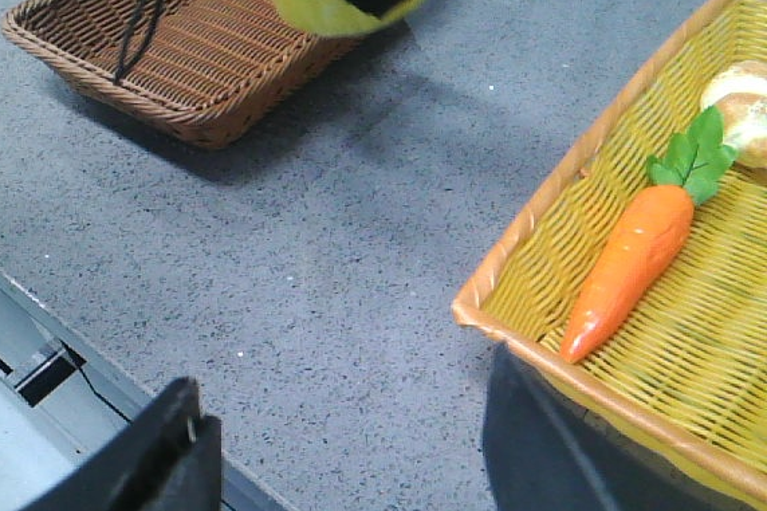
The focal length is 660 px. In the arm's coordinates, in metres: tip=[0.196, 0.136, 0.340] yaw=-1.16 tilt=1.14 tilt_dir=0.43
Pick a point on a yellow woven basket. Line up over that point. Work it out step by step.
Yellow woven basket: pixel (679, 378)
Spot straight below the gripper: below the picture
Offset right in the picture ≈ 0.172 m
Offset up in the picture ≈ 0.142 m
Picture right, in the arm's axes = (cos(yaw), sin(yaw)) = (cos(-1.16), sin(-1.16)) = (0.399, -0.917)
Picture up, in the arm's axes = (-sin(yaw), cos(yaw)) = (0.917, 0.399)
Move = offset right × picture right + offset up × picture up = 0.172 × (0.399, -0.917) + 0.142 × (0.917, 0.399) = (0.199, -0.101) m
Goal = tip + move = (0.196, 0.136) + (0.199, -0.101) = (0.395, 0.035) m
Length of the move = √(0.199² + (-0.101)²) = 0.223 m
Lined up before the move (within 0.02 m)? 0.223 ≥ 0.02, so no
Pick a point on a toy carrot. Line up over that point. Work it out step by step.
Toy carrot: pixel (649, 235)
Spot straight below the gripper: below the picture
Offset right in the picture ≈ 0.171 m
Offset up in the picture ≈ 0.216 m
Picture right, in the arm's axes = (cos(yaw), sin(yaw)) = (cos(-1.16), sin(-1.16)) = (0.399, -0.917)
Picture up, in the arm's axes = (-sin(yaw), cos(yaw)) = (0.917, 0.399)
Move = offset right × picture right + offset up × picture up = 0.171 × (0.399, -0.917) + 0.216 × (0.917, 0.399) = (0.266, -0.071) m
Goal = tip + move = (0.196, 0.136) + (0.266, -0.071) = (0.462, 0.065) m
Length of the move = √(0.266² + (-0.071)²) = 0.275 m
Lined up before the move (within 0.02 m)? 0.275 ≥ 0.02, so no
